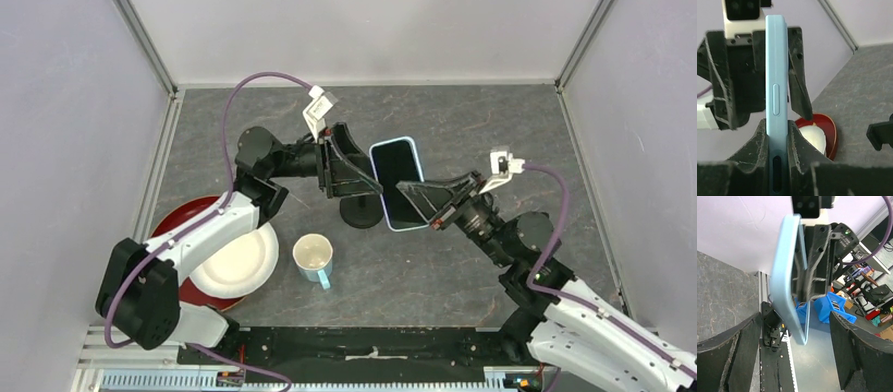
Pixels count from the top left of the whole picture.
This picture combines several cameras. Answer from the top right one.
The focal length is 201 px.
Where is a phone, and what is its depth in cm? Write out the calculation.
Location: (776, 91)
Opposite edges: (766, 116), (787, 116)
Size in pixels = 787 - 766 = 21 px
Actual size ≈ 1.2 cm
Distance from the camera = focal length * actual size / size in pixels = 201 * 1.2 / 21 = 11.5 cm
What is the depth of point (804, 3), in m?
0.855
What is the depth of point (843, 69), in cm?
86.9
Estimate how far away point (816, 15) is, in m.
0.886
